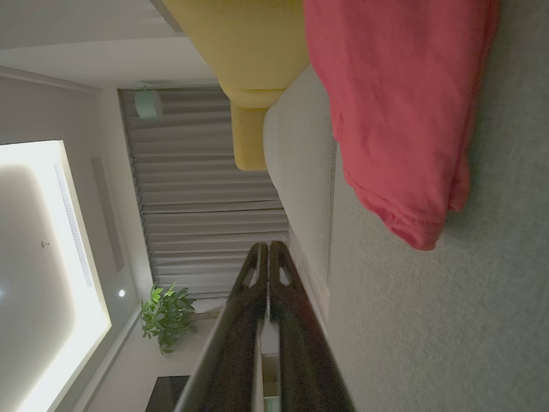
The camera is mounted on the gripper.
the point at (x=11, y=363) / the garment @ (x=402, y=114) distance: 2.99 m
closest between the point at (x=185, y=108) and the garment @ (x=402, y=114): The garment @ (x=402, y=114)
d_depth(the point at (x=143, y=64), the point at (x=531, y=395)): 2.11 m
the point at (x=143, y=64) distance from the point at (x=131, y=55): 0.26 m
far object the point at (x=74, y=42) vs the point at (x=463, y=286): The point at (x=74, y=42)
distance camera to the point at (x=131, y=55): 1.97 m
